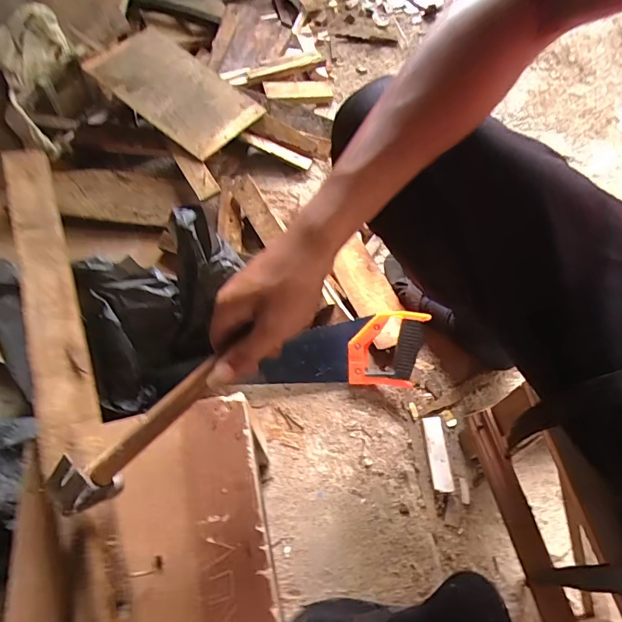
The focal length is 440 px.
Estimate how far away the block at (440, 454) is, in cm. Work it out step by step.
Edges: (430, 416), (446, 493)
Real size ≈ 11.8 cm
Apparent size = √((446 - 430)² + (493 - 416)²) = 79 px
Distance = focal length × real size / apparent size = 440 × 11.8 / 79 = 65.7 cm
